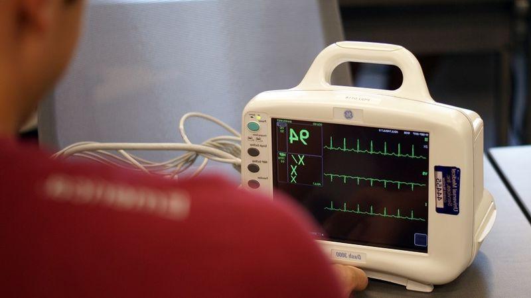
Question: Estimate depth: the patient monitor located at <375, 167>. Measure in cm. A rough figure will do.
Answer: about 118 cm

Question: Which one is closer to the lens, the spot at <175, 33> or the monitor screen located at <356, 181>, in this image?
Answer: the monitor screen located at <356, 181>

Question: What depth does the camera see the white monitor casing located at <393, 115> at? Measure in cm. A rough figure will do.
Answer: about 116 cm

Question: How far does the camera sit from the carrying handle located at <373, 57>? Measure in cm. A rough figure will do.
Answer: about 123 cm

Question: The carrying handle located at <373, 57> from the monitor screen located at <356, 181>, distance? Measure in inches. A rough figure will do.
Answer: about 5 in

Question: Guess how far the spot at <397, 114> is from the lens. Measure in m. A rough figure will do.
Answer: about 1.16 m

